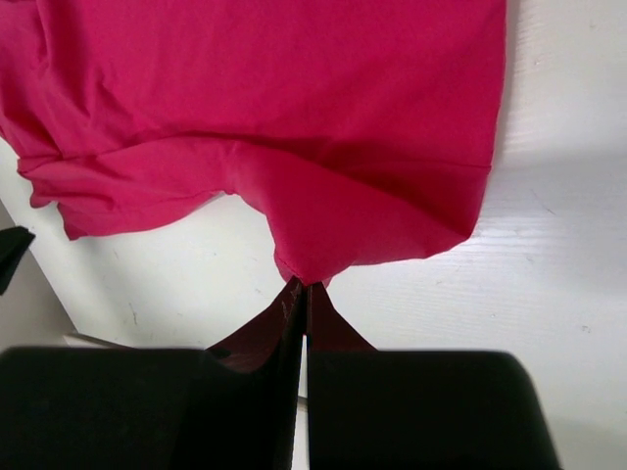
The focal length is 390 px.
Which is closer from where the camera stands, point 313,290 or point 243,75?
point 313,290

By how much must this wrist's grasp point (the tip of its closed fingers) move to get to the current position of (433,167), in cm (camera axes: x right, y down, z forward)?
(6.6, -5.4, 5.8)

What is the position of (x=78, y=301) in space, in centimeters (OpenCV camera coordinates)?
(-40.8, 11.6, 63.9)

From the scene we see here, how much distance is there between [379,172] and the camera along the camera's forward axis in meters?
0.222

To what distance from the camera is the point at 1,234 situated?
439mm

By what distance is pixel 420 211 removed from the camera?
0.706ft

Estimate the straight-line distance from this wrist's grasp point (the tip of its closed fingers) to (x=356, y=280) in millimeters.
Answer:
141

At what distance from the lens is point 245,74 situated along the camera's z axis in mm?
253

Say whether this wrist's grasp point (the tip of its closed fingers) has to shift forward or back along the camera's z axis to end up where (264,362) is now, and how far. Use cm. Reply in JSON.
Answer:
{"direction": "back", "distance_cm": 9.0}

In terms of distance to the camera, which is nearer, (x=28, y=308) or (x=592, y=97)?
(x=592, y=97)

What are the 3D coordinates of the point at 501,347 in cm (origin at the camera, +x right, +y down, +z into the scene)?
(11.5, 7.4, 24.5)

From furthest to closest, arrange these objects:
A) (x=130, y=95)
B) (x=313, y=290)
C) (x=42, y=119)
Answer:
(x=42, y=119)
(x=130, y=95)
(x=313, y=290)

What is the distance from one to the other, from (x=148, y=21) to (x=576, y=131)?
0.288m

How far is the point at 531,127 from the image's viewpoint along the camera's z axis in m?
0.183

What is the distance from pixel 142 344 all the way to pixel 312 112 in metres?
0.487

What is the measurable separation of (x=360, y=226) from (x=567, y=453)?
0.689 feet

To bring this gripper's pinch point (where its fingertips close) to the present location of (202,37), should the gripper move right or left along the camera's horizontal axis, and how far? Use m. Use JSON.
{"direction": "left", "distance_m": 0.076}

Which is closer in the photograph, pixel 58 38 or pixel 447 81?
pixel 447 81

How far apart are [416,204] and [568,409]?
0.536 feet

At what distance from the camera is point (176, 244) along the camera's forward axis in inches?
15.66

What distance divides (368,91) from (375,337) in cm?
18.4

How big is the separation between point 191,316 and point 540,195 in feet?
1.263

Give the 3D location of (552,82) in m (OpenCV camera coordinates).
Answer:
(0.103, -0.067, 0.171)

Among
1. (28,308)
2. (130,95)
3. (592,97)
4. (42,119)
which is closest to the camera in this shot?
(592,97)

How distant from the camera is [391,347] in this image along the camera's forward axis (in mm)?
297

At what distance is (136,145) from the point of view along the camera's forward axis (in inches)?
13.04

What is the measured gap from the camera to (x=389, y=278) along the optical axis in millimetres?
269
